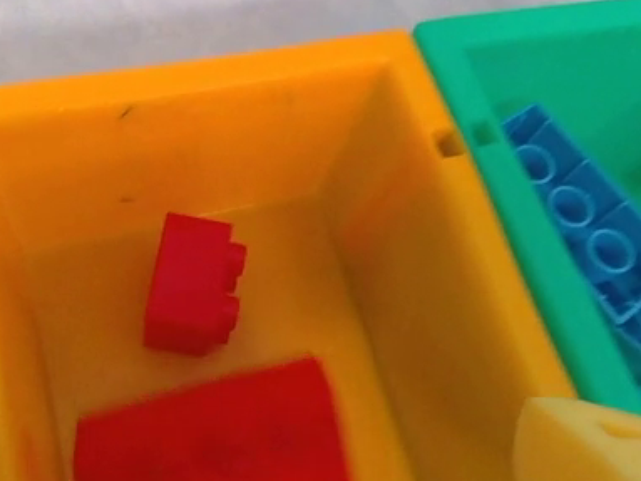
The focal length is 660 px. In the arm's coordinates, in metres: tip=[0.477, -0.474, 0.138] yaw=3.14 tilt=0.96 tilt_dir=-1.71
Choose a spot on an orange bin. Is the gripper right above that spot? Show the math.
Orange bin: at (325, 148)
Going straight down, the gripper lands at: (193, 475)
Offset right in the picture ~ 0.036 m
Offset up in the picture ~ 0.089 m
Picture right, in the arm's axes = (cos(yaw), sin(yaw)) = (cos(3.14), sin(3.14)) = (-1.000, 0.002)
Picture up, in the arm's axes = (-sin(yaw), cos(yaw)) = (-0.002, -1.000)
Move = offset right * picture right + offset up * picture up = 0.036 * (-1.000, 0.002) + 0.089 * (-0.002, -1.000) = (-0.036, -0.089) m
Target = tip + move = (0.477, -0.474) + (-0.036, -0.089) = (0.441, -0.563) m
Distance to move = sqrt((-0.036)**2 + (-0.089)**2) = 0.096 m
Lined up (within 0.02 m)? 0.096 >= 0.02, so no
